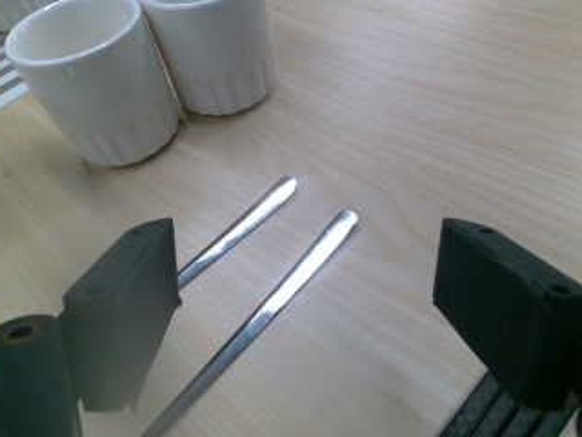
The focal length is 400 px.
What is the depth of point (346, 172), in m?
0.197
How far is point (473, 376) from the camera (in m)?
0.135
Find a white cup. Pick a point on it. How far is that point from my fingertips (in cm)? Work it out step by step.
Where the fingertips would meet: pixel (303, 240), depth ≈ 11.2 cm
White cup: pixel (68, 64), depth ≈ 16.4 cm
Ahead = object depth - fingertip depth = 16.4 - 11.2 = 5.2 cm
Right of the fingertips ≈ -9.4 cm
Down from the fingertips ≈ -7.0 cm
Total distance = sqrt(ahead^2 + right^2 + down^2) = sqrt(5.2^2 + (-9.4)^2 + (-7.0)^2) = 12.8 cm
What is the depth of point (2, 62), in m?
0.307
